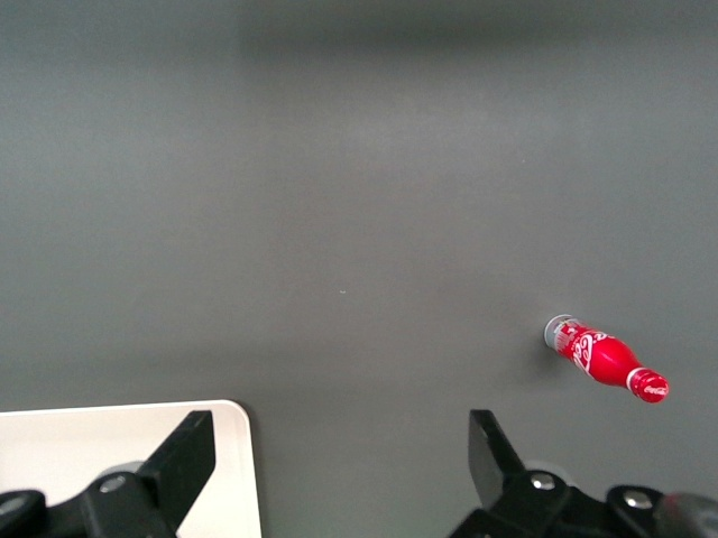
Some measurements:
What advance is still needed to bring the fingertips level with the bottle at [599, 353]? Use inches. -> Approximately 11.7 inches.
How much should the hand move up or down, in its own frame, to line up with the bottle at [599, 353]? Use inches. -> 3.0 inches down.
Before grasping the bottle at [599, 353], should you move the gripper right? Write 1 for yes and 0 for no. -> 1
